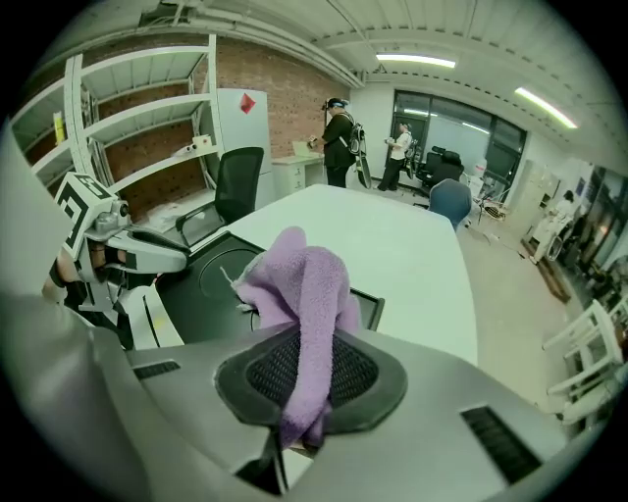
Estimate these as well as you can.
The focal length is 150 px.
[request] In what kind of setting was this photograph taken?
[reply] It was taken in an indoor workspace resembling an office or a laboratory.
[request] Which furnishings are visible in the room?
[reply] Shelving, a table and chairs
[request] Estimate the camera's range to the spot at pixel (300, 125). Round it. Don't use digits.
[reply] two hundred twenty-one centimetres
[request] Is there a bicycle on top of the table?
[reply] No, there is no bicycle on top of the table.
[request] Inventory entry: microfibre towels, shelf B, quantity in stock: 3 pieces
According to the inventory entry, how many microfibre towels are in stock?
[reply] The inventory entry lists 3 pieces in stock.
